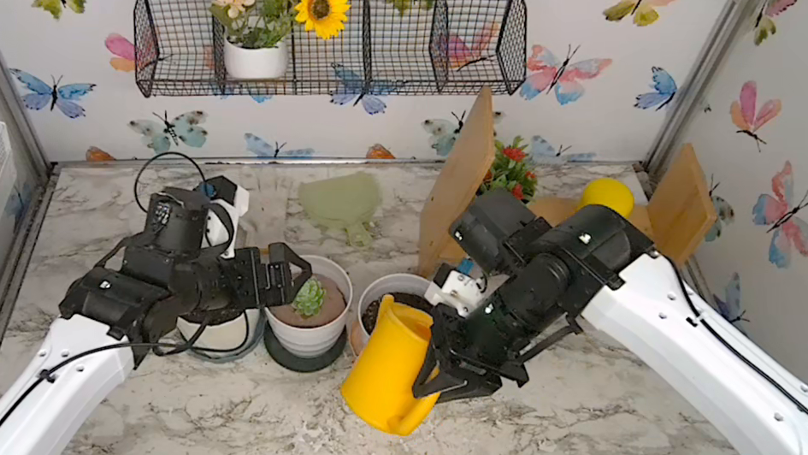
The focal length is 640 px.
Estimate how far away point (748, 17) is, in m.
0.99
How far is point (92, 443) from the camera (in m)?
0.90
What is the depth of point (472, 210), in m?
0.59
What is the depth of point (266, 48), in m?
0.91
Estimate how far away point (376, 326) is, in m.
0.73
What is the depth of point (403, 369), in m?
0.70
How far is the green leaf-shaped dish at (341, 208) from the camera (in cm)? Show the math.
Edges: (305, 208), (377, 208)
Real span: about 13.2 cm
Apparent span = 377 - 305 = 72 px
Depth = focal length * real span / apparent span = 640 * 13.2 / 72 = 117.3 cm
